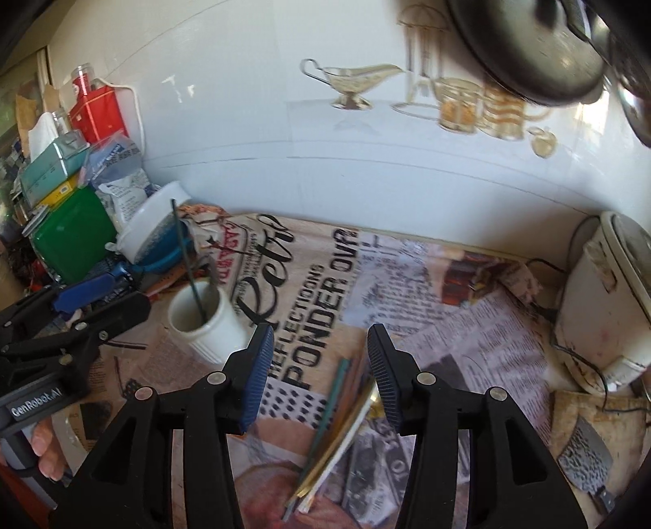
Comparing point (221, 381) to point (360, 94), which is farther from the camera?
point (360, 94)

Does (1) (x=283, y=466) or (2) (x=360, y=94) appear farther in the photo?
(2) (x=360, y=94)

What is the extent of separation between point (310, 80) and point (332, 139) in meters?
0.095

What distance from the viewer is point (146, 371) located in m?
0.321

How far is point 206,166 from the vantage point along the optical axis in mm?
434

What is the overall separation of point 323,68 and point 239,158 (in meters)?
0.219

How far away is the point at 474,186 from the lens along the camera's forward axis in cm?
30.5

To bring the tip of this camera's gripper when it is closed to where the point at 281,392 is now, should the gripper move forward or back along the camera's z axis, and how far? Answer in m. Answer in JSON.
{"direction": "forward", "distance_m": 0.168}

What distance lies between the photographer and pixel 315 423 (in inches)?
10.45

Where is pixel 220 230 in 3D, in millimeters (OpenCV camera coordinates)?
(-206, -80, 502)

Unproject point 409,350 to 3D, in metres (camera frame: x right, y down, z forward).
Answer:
(0.126, 0.114, 0.319)

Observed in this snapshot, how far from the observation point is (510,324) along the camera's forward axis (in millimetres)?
313

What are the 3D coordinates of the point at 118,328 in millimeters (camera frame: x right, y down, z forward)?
(-106, 32, 99)

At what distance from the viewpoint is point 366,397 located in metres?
0.274

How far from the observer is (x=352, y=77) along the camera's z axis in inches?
10.00

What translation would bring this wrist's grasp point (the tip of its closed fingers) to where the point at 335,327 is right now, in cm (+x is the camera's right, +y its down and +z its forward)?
(2.3, 4.8, 22.8)

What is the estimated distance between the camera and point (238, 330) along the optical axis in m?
0.331

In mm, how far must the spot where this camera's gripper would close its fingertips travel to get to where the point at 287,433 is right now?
214

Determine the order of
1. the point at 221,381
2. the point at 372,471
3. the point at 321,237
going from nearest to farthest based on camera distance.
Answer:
the point at 221,381 < the point at 372,471 < the point at 321,237

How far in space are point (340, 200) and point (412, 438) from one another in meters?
0.369

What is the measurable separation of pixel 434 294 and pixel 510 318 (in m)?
0.146

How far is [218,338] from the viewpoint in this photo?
0.288m

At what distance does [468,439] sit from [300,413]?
0.722 feet

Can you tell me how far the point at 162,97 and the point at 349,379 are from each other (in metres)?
0.578

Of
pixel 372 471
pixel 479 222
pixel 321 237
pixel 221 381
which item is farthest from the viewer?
pixel 321 237

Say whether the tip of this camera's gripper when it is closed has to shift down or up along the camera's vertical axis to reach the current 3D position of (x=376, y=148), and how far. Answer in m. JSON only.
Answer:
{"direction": "up", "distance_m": 0.207}
